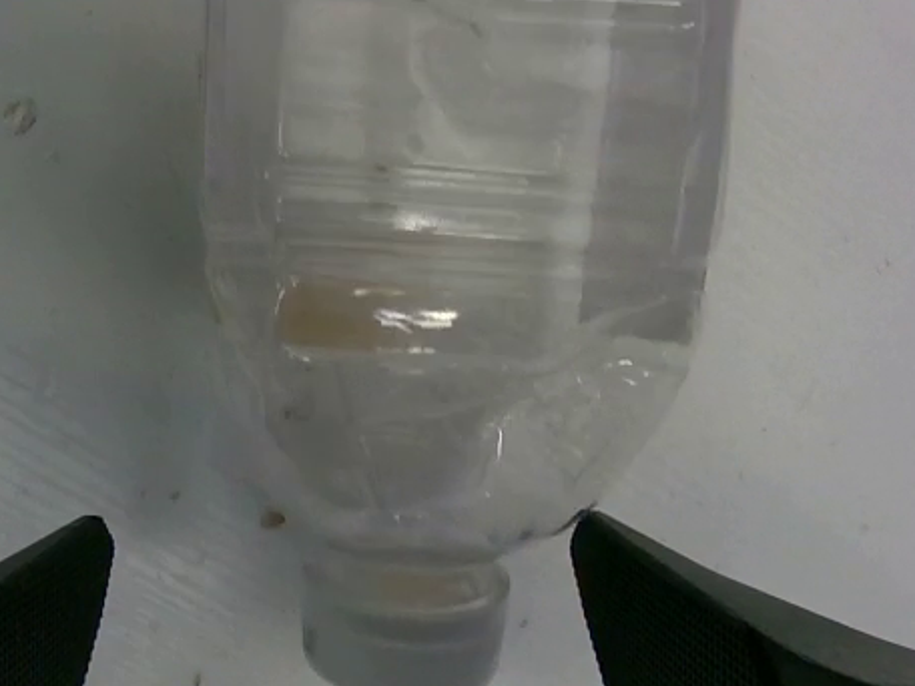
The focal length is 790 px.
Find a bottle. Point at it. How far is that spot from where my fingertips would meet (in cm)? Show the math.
Where the fingertips would meet: pixel (341, 510), depth ~ 14.9 cm
Bottle: pixel (464, 117), depth ~ 17.5 cm
Forward = object depth - fingertip depth = 17.5 - 14.9 = 2.6 cm
Right of the fingertips ~ 2.7 cm
Down from the fingertips ~ -8.4 cm
Total distance = sqrt(forward**2 + right**2 + down**2) = sqrt(2.6**2 + 2.7**2 + (-8.4)**2) = 9.2 cm
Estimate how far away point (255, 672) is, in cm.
20.0
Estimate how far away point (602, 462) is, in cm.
19.0
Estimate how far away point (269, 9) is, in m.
0.171
